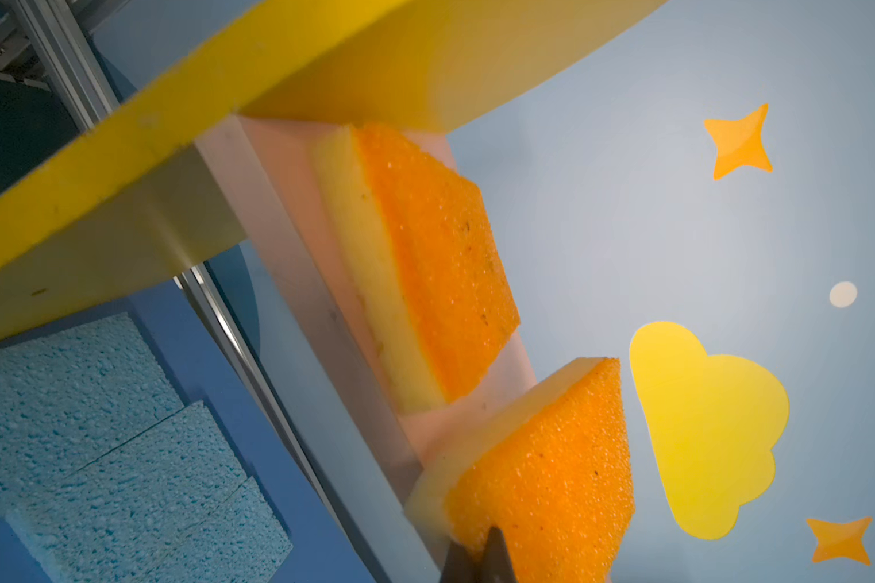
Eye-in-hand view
### Determine the physical width of the light blue sponge at column 100, row 530. Report lengths in inches. Number only.
2.9

### Determine the distance from the yellow board at column 388, row 42 to the light blue sponge at column 100, row 530. Report lengths in inches. Number only.
12.1

